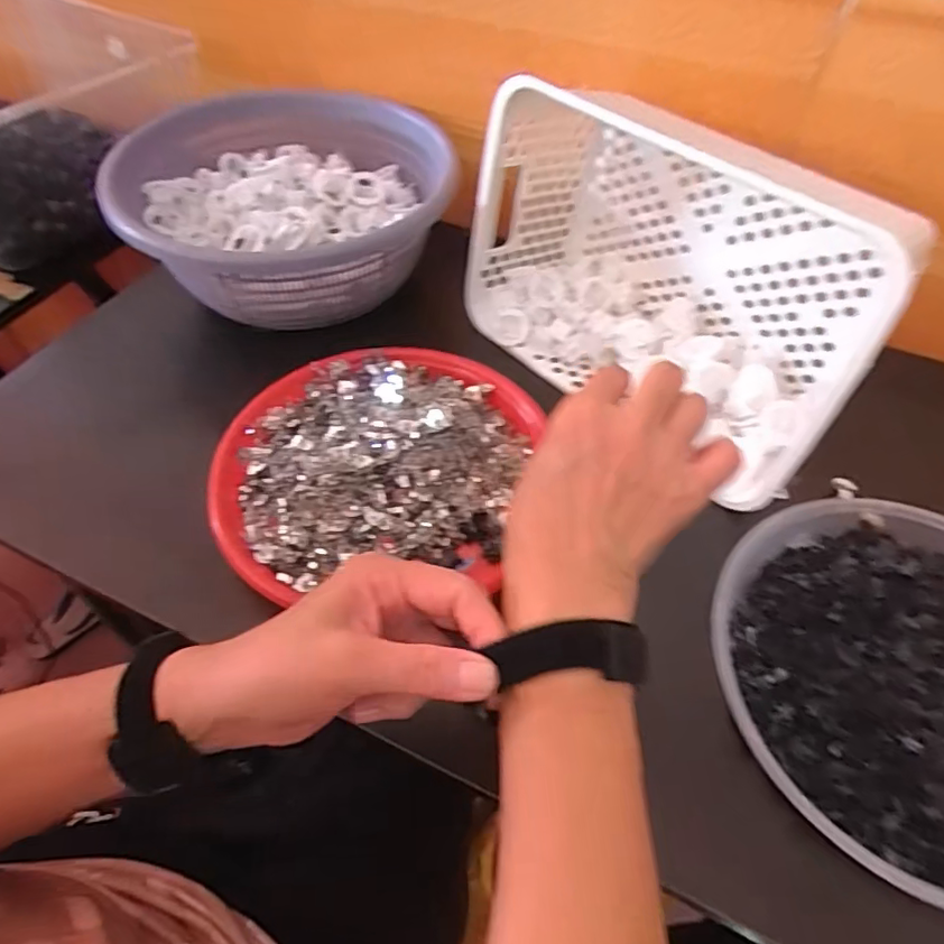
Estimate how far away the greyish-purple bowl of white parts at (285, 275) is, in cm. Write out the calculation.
Endpoints: (96, 186), (457, 186)
Actual span: about 32.3 cm
Apparent span = 457 - 96 = 361 px
Focal length: about 640 px
Distance = focal length * actual span / apparent span = 640 * 32.3 / 361 = 57.3 cm
